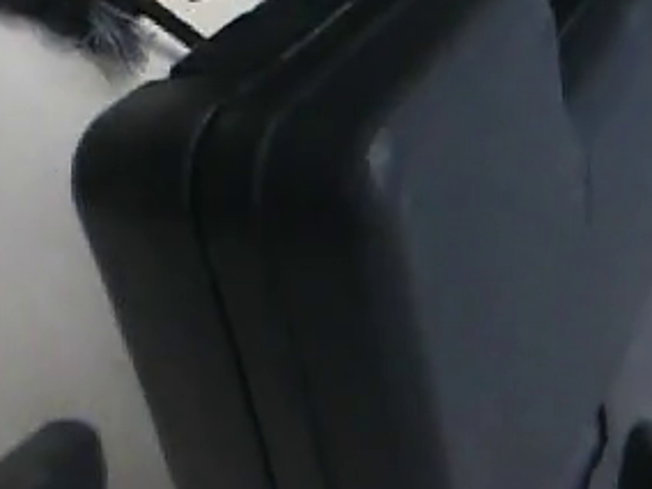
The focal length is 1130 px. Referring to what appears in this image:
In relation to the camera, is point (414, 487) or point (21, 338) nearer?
point (414, 487)

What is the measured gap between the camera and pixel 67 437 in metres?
0.110

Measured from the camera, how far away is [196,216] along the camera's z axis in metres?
0.175

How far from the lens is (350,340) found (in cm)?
17.4

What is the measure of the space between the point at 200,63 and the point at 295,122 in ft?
0.105

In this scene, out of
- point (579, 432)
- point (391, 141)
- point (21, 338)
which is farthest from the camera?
point (21, 338)

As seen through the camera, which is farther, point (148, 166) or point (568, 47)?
point (568, 47)

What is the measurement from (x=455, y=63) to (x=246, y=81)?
0.034 meters

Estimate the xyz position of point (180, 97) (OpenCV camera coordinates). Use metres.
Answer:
(-0.024, -0.024, 0.185)

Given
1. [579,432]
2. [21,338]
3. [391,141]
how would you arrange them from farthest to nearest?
[21,338] > [579,432] > [391,141]

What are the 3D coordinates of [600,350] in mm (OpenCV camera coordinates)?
(62, 24, 256)

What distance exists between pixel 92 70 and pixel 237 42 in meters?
0.207

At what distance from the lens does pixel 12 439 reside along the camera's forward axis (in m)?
0.305

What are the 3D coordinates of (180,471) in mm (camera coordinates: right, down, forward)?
(-27, 42, 210)

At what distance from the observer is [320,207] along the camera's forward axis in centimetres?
16.5

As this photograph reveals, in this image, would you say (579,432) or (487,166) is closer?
(487,166)

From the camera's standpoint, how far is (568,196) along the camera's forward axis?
0.760 feet

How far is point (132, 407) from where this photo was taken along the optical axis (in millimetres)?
329

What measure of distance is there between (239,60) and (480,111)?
0.138 feet

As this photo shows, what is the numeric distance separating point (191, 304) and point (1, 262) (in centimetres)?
16.7

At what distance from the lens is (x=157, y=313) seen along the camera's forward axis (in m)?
0.189

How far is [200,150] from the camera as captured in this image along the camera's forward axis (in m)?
0.175
